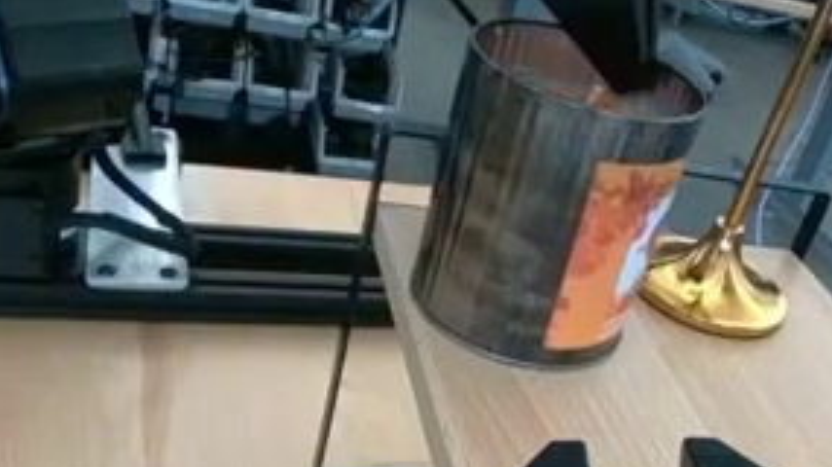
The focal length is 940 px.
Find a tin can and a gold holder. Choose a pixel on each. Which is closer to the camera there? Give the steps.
Tin can: at (564, 161), depth ≈ 26.4 cm
Gold holder: at (699, 284), depth ≈ 36.1 cm
Depths: 26.4 < 36.1
Closer to the camera: tin can
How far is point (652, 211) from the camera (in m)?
0.285
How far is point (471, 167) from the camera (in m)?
0.277
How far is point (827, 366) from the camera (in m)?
0.357
